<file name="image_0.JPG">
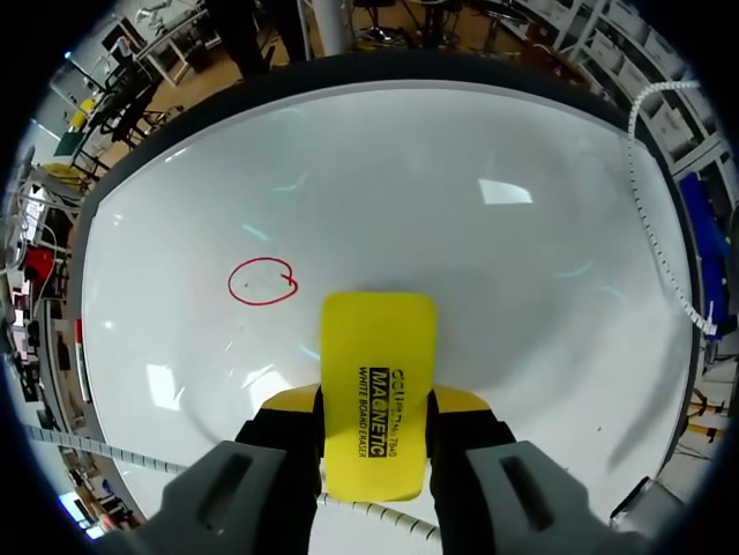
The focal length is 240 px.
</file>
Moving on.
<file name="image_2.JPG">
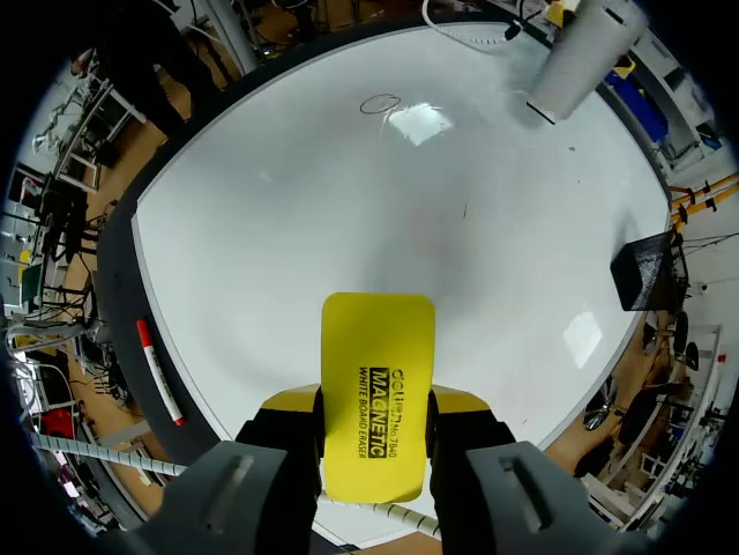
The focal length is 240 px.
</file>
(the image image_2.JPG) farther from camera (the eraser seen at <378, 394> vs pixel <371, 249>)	Pixel <371, 249>.
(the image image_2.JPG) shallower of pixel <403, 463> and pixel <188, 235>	Pixel <403, 463>.
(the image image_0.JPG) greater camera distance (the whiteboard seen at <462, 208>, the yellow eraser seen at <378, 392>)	The whiteboard.
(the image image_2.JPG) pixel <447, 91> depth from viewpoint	8.7 inches.
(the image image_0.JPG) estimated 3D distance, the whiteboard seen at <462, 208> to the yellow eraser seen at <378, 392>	4.3 inches.
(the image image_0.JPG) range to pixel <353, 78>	6.1 inches.
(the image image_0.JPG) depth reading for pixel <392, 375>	3.5 inches.
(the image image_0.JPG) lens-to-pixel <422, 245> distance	5.2 inches.
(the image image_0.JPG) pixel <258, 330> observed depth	5.1 inches.
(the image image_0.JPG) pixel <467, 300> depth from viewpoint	5.0 inches.
